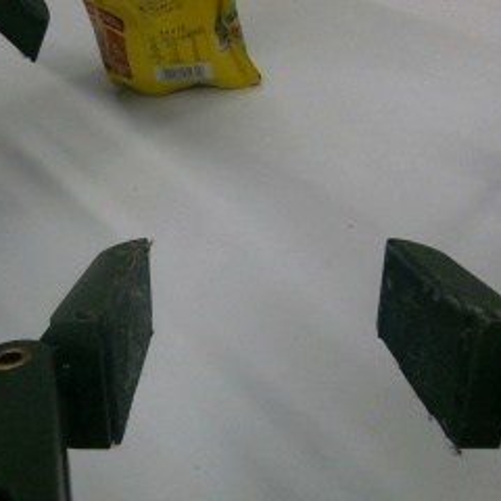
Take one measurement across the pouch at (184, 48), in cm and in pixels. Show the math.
True size ~ 8.8 cm
Endpoints: (99, 48), (245, 48)
Size in the image = 245 - 99 = 146 px
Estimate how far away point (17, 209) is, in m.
0.242
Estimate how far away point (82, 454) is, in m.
0.164
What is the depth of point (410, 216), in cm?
20.9
